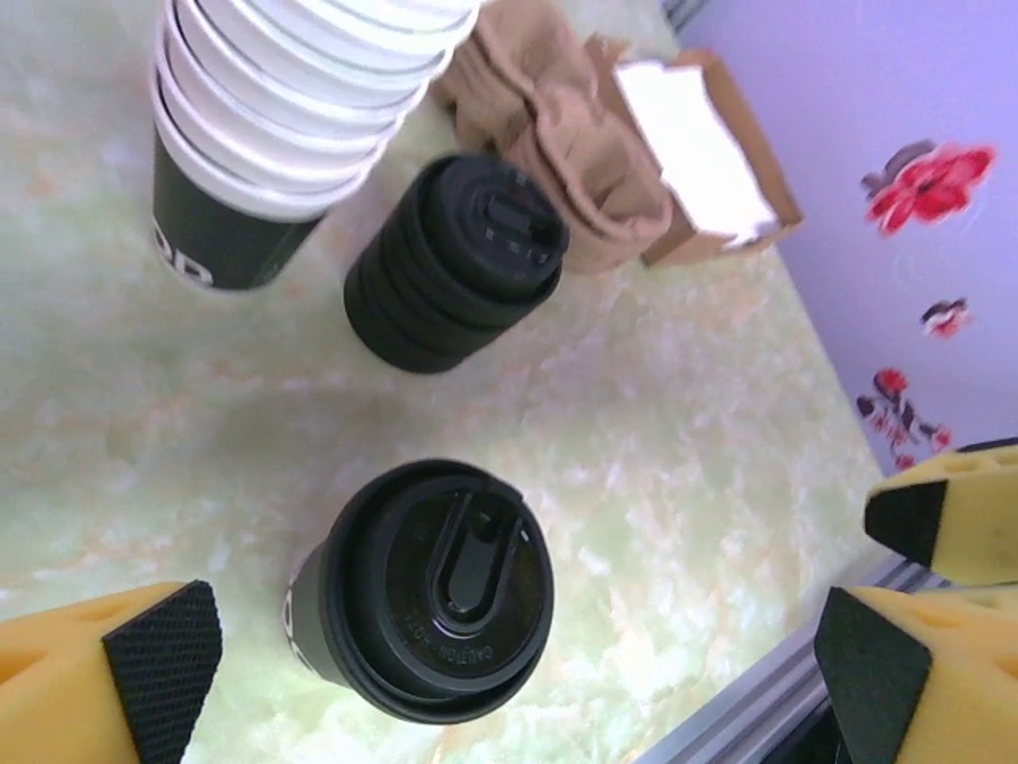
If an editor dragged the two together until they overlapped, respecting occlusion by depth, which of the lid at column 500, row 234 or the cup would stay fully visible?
the cup

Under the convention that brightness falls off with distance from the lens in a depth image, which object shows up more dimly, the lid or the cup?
the lid

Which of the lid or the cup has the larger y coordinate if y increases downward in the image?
the cup

